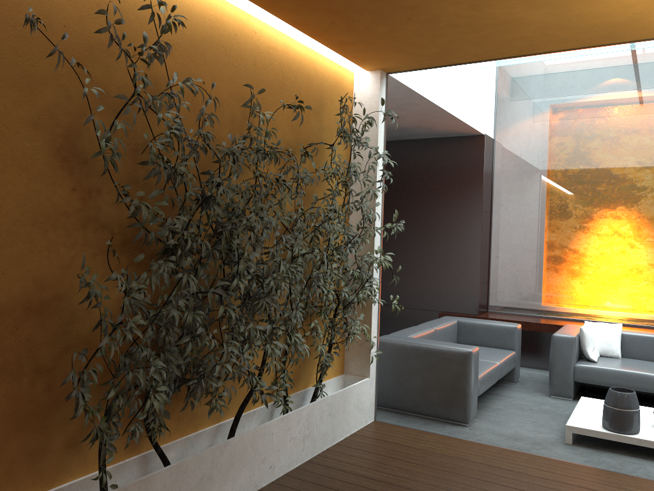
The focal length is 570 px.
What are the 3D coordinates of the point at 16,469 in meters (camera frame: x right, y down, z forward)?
(-1.33, 0.96, 2.42)

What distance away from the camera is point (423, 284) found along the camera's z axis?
7914 millimetres

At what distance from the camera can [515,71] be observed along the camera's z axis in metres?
7.76

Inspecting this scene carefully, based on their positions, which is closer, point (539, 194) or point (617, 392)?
point (617, 392)

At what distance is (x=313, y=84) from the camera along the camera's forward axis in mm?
4332

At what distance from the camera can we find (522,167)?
770 cm

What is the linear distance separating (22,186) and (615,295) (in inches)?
271

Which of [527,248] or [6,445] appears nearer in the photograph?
[6,445]

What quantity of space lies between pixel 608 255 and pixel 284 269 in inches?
216

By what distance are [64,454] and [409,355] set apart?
10.3 feet

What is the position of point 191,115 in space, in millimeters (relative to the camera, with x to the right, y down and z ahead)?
(-775, -742, 3233)

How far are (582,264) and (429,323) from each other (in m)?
2.50

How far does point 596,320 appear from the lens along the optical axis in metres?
7.23

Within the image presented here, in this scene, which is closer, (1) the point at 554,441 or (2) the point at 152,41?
(2) the point at 152,41

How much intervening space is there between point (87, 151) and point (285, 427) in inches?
83.8

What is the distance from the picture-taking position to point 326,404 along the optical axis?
4.17 m

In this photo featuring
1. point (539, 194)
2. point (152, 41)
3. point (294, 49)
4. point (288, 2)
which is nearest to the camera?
point (152, 41)

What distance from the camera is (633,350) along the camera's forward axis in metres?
6.05

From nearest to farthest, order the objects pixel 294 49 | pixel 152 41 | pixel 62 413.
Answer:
pixel 62 413, pixel 152 41, pixel 294 49

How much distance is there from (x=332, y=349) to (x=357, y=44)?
2417 mm

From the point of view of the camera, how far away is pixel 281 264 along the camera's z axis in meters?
3.22

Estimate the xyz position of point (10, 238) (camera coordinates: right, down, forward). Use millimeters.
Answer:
(-1321, -31, 2365)

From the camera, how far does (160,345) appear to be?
281 centimetres
